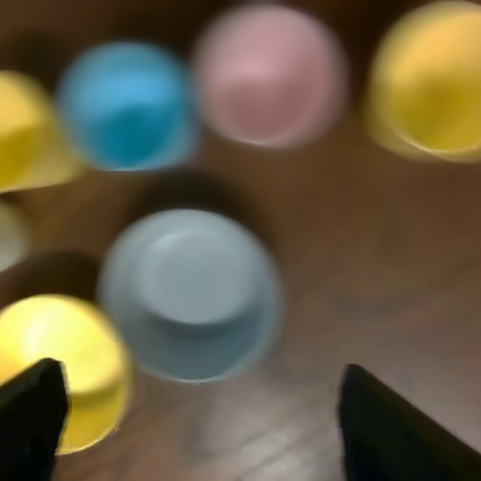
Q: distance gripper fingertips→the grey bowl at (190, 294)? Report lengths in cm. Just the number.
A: 24.5
